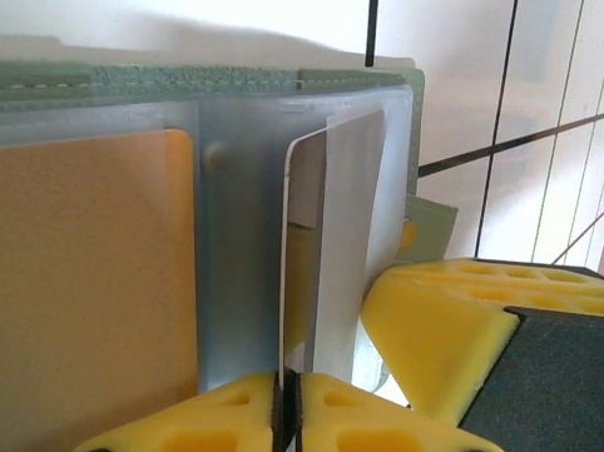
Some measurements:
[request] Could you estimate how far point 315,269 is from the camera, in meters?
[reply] 0.100 meters
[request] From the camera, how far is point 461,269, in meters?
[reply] 0.144 meters
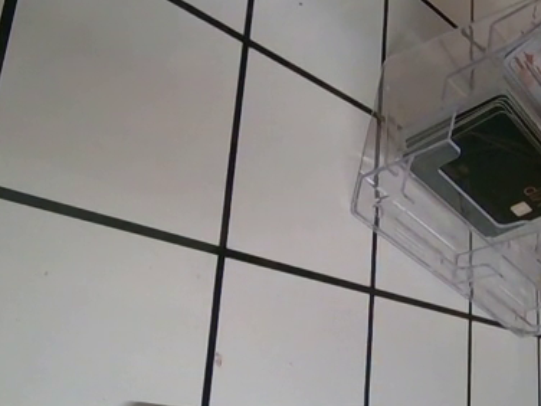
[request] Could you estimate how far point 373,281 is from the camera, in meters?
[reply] 0.301 meters
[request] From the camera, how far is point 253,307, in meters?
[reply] 0.243 meters
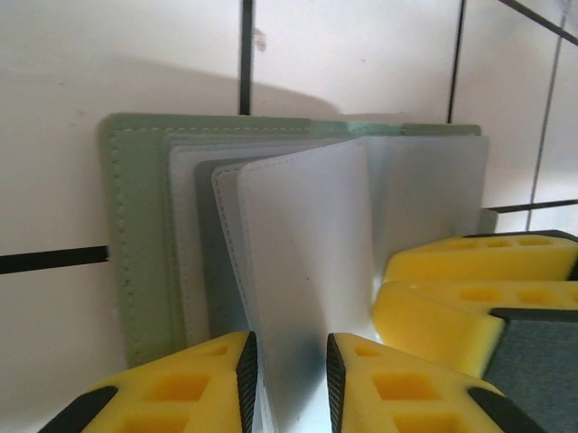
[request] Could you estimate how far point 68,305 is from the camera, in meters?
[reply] 0.082 meters
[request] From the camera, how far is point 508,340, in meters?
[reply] 0.079 meters
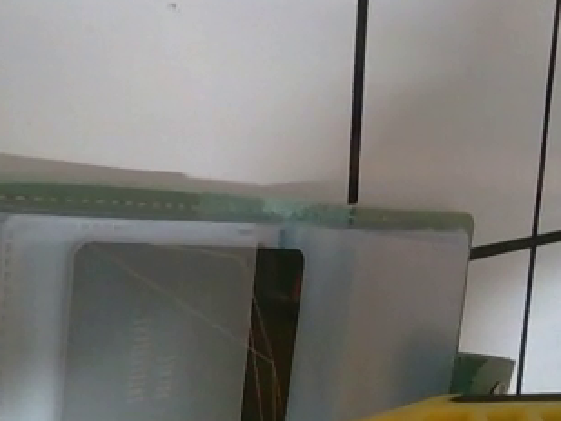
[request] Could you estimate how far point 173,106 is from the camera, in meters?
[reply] 0.133 meters
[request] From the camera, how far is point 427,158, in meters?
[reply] 0.196 meters
